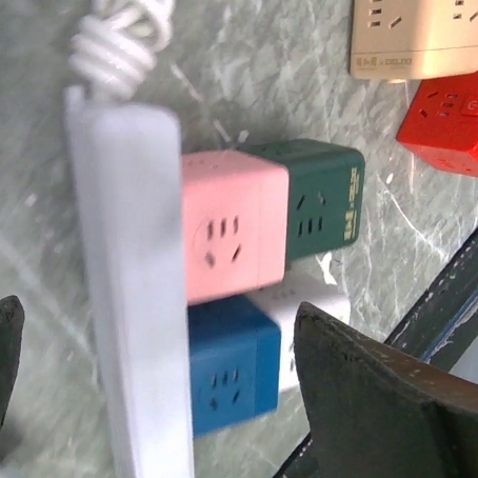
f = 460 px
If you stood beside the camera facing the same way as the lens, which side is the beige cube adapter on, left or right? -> Right.
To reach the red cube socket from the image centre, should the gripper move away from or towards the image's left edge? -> Away from.
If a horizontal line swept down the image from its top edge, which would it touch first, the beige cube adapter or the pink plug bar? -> The beige cube adapter.
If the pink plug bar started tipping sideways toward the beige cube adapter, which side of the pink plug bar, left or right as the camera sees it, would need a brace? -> Right.
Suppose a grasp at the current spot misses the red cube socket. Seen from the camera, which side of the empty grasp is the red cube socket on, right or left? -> Right.
